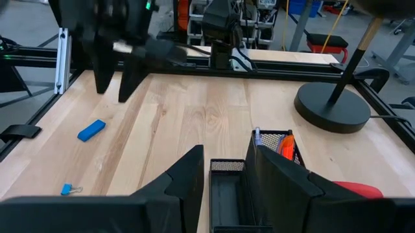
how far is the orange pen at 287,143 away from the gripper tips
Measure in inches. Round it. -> About 6 in.
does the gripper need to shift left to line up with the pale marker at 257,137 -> No.
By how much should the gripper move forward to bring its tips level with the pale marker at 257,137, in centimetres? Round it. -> About 15 cm.
